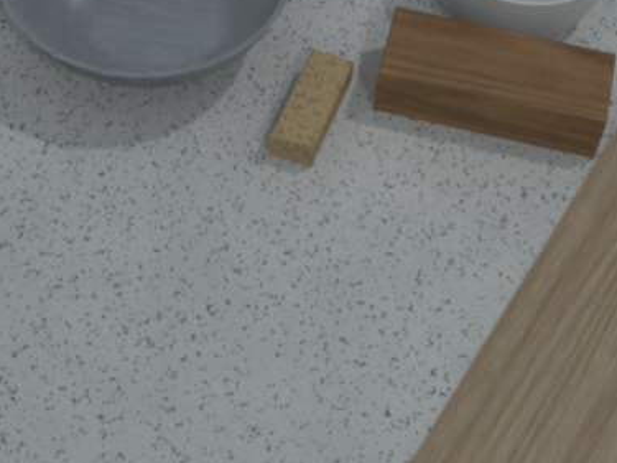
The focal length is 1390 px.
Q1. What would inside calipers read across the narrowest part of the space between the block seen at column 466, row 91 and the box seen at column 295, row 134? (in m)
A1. Around 0.014 m.

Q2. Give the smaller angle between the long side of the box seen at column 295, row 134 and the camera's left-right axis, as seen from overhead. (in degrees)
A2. Around 69 degrees.

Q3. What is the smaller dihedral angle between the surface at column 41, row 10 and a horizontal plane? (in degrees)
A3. Around 47 degrees.

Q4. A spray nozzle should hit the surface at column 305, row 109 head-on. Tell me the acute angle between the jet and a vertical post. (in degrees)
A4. Around 0 degrees.

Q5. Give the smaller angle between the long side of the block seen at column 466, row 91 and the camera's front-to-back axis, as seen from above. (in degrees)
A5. Around 81 degrees.

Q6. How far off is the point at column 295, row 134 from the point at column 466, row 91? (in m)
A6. Around 0.083 m.

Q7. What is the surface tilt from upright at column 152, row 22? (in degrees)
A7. Around 90 degrees.

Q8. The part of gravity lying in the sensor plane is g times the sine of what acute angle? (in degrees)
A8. Around 33 degrees.

